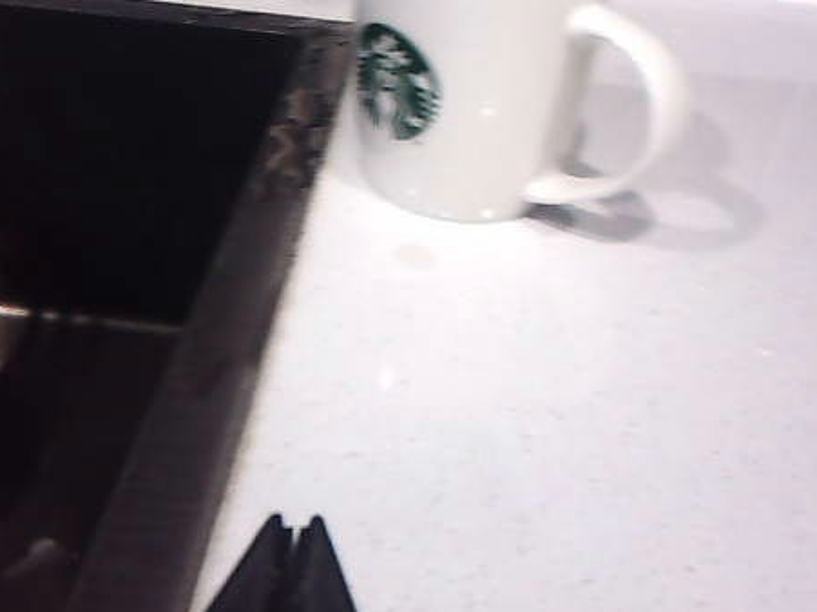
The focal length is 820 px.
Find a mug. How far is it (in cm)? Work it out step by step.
Pixel: (490, 60)
Endpoints: (355, 60), (674, 60)
Size in pixels = 674 - 355 = 319 px
Actual size ≈ 10.1 cm
Depth = focal length × actual size / size in pixels = 820 × 10.1 / 319 = 26.0 cm
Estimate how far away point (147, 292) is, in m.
0.51
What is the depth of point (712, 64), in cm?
42.6
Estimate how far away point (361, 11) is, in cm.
27.0
